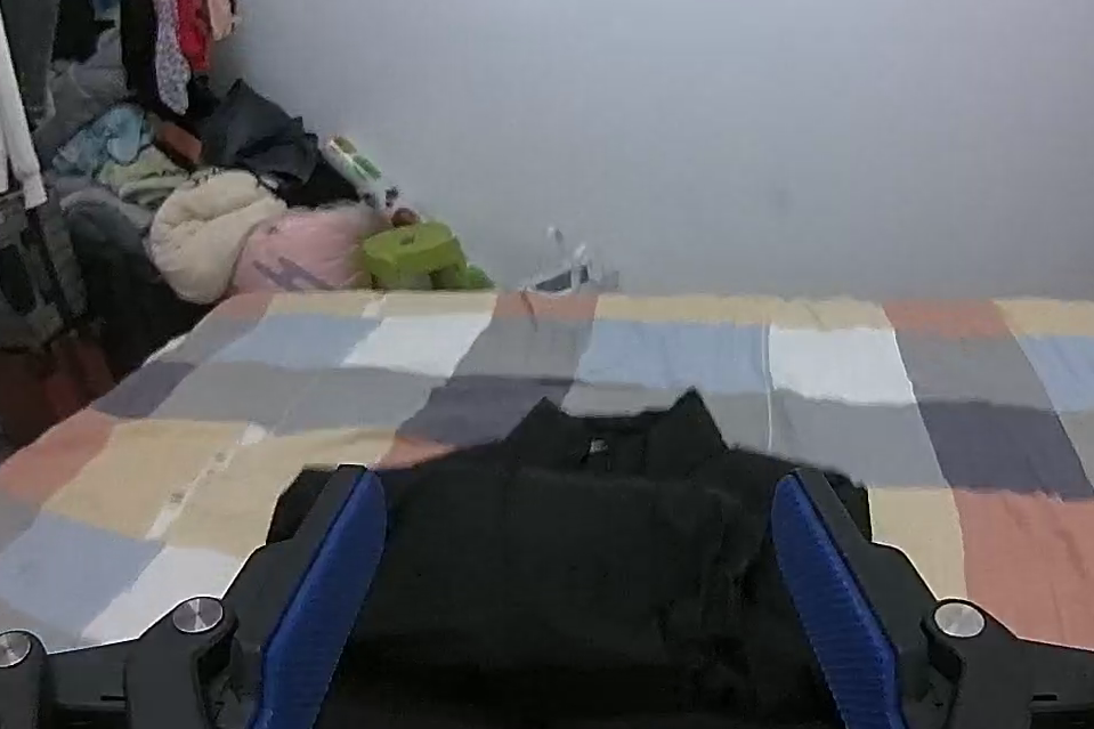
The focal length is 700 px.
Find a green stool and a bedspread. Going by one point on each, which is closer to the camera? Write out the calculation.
Green stool: pixel (423, 254), depth ≈ 178.4 cm
Bedspread: pixel (1091, 537), depth ≈ 47.8 cm
Comparison: 47.8 < 178.4
Closer to the camera: bedspread
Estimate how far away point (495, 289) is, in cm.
209.2
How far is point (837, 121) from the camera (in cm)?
166.3
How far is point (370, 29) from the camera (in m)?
1.859
